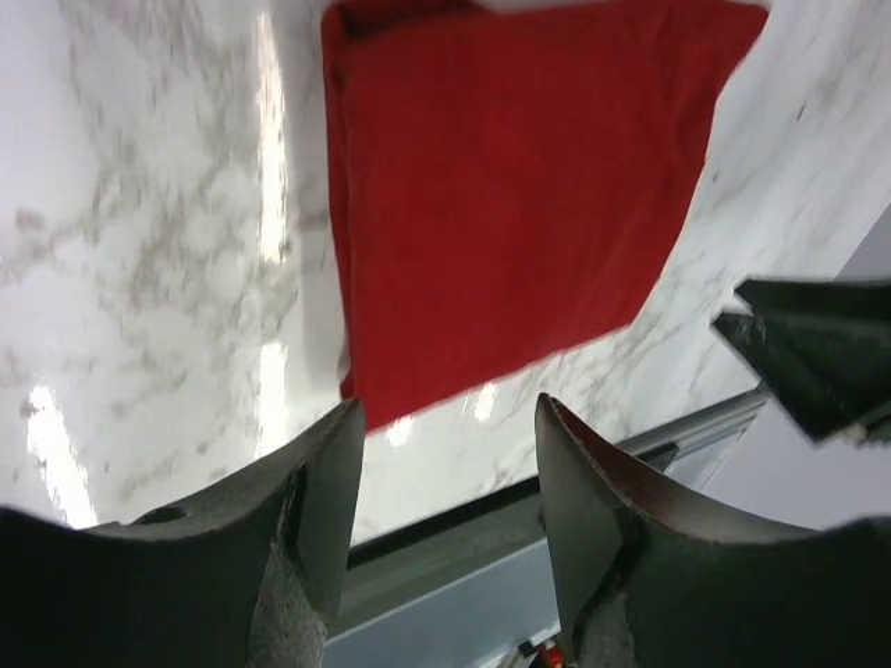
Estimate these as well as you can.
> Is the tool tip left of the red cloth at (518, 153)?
yes
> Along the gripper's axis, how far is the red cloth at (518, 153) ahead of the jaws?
about 5.5 inches
